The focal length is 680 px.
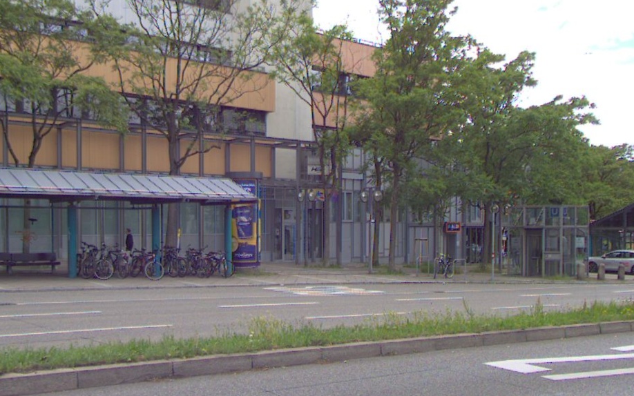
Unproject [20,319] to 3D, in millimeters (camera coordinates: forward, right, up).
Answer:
(10626, -4883, -1908)

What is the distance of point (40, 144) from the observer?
31.2 m

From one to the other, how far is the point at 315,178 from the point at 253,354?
32417 mm

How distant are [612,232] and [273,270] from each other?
2742 cm

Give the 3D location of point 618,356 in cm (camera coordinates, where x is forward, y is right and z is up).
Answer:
(905, 377, -195)

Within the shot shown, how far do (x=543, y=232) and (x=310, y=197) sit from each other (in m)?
14.1

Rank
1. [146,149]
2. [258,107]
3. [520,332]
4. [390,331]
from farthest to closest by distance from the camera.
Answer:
1. [258,107]
2. [146,149]
3. [520,332]
4. [390,331]

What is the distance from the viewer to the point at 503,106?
133ft

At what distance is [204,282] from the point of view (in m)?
22.3

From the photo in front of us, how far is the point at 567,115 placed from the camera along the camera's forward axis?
43076mm

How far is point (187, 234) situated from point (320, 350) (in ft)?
97.9

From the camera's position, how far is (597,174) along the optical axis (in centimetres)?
5762

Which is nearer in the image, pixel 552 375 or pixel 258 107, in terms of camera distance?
pixel 552 375

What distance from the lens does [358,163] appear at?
39.2 m

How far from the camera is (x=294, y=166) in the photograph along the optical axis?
39036 millimetres

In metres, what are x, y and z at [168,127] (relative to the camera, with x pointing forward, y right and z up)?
(30.09, -6.67, 3.03)

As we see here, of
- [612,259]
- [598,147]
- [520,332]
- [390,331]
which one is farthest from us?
[598,147]

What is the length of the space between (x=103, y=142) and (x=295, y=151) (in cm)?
1099

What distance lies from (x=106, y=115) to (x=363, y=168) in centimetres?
2544

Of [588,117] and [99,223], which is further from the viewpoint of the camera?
[588,117]

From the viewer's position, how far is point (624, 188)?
5416 cm

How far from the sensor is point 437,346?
29.5 ft

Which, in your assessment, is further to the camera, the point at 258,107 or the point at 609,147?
the point at 609,147
